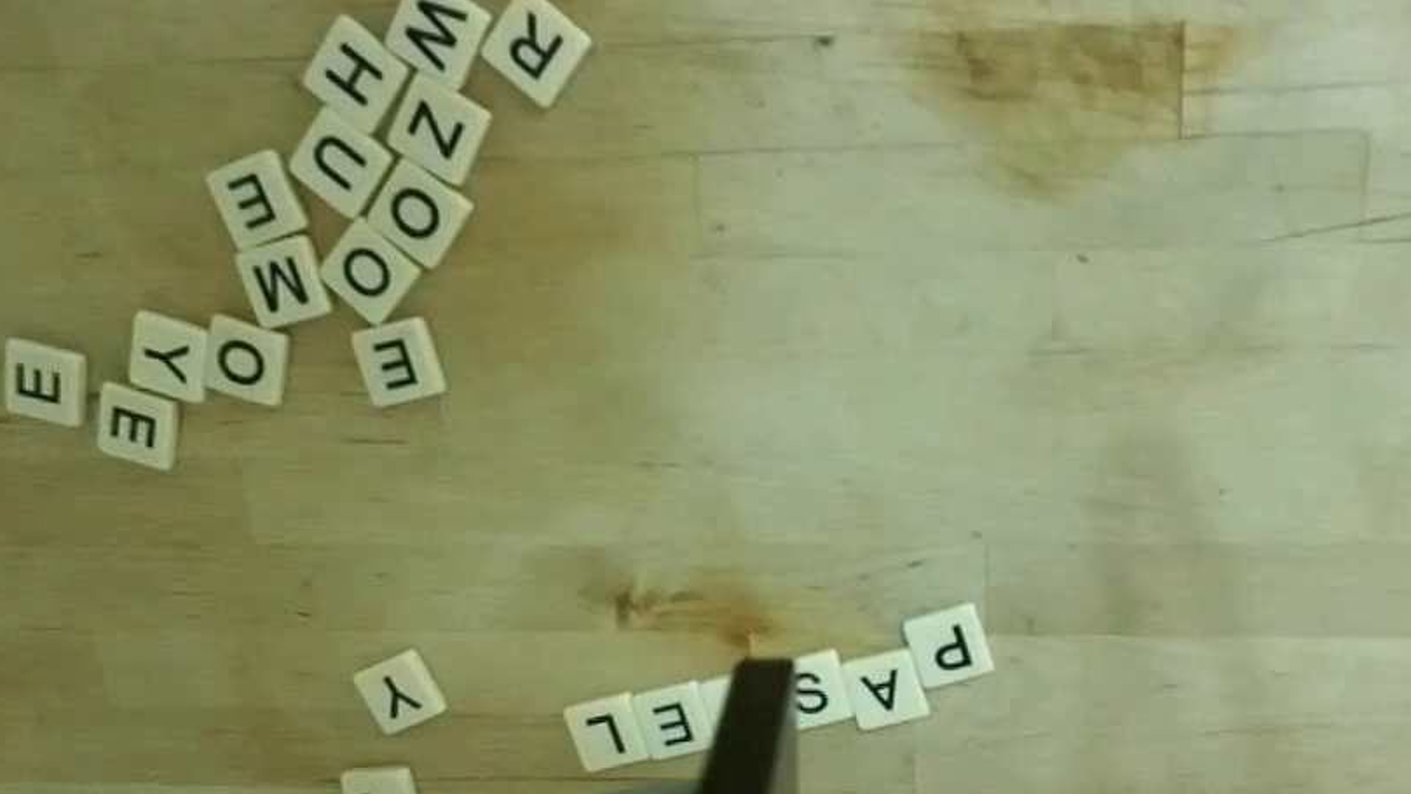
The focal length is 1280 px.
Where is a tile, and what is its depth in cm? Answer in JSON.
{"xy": [539, 46], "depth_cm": 28.6}
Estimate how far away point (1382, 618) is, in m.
0.309
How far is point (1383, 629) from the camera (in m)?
0.310
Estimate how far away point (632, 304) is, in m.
0.305
